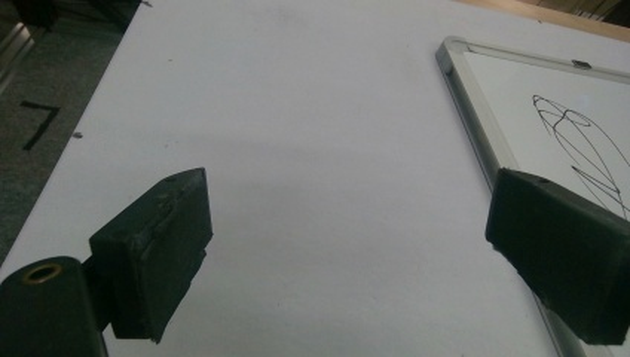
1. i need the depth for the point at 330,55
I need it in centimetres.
24.5 centimetres.
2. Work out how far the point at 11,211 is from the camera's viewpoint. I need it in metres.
0.751 metres.
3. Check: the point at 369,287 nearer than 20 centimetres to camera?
Yes.
